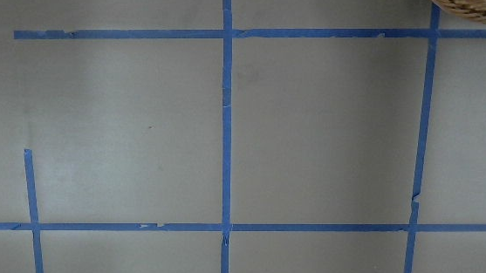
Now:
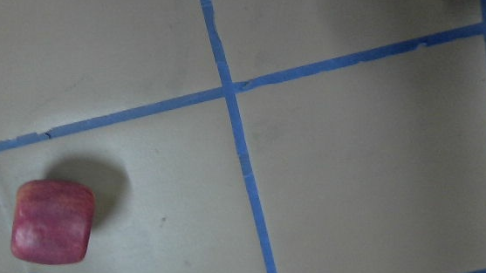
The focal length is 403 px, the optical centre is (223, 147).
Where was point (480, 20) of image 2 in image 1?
[428, 26]
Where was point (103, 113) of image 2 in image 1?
[123, 28]
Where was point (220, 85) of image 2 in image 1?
[222, 28]
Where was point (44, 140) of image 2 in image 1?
[68, 39]
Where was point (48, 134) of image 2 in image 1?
[73, 34]
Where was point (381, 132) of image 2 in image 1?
[336, 96]
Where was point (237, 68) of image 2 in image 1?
[238, 18]
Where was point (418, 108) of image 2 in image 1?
[368, 84]
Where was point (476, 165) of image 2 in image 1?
[402, 139]
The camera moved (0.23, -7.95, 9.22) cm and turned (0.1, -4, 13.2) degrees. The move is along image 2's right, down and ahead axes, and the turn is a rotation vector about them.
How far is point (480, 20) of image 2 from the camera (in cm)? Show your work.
Match in image 1: (428, 26)
Lens distortion: small
With the camera's turn undone = (428, 26) rotated by (-0.1, 4, -13.2) degrees = (430, -26)
Disparity in x = 430 - 480 = -50 px
Pixels from centre = 430 - 223 = 207 px
Depth = (focal length * move right - pixels from centre * move ahead) / disparity = (403 * 0.23 - 207 * 9.22) / (-50) = (92.69 - 1908.54) / (-50) = -1815.85 / (-50) = 36.3 cm
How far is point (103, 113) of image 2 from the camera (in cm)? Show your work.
Match in image 1: (123, 28)
Lens distortion: small
With the camera's turn undone = (123, 28) rotated by (-0.1, 4, -13.2) degrees = (128, 53)
Disparity in y = 53 - 113 = -60 px
Pixels from centre = 53 - 147 = -94 px
Depth = (focal length * move down - pixels from centre * move ahead) / disparity = (403 * (-7.95) - (-94) * 9.22) / (-60) = (-3203.85 - (-866.68)) / (-60) = -2337.17 / (-60) = 39.0 cm
